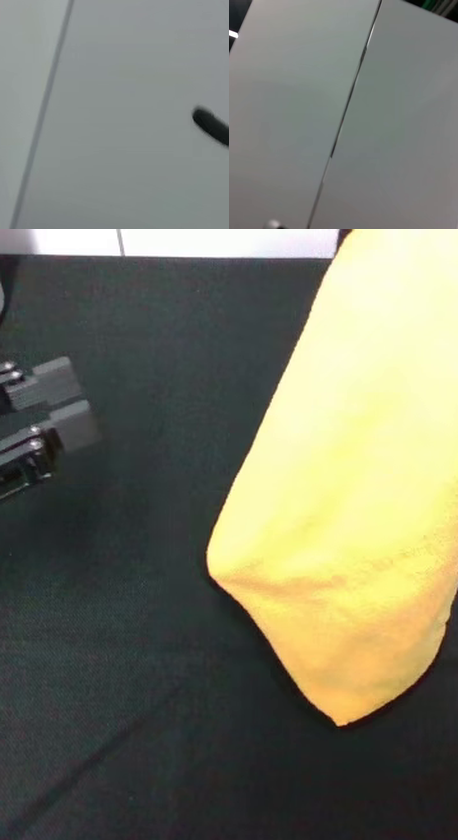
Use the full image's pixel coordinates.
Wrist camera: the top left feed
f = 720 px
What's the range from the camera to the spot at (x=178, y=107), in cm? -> 97.7 centimeters
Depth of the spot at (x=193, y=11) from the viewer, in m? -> 1.008 meters
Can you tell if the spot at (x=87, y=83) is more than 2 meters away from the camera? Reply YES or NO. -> NO
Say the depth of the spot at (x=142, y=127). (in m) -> 0.980 meters
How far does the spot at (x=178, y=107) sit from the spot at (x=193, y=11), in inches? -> 5.4 inches
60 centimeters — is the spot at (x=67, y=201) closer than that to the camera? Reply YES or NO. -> NO
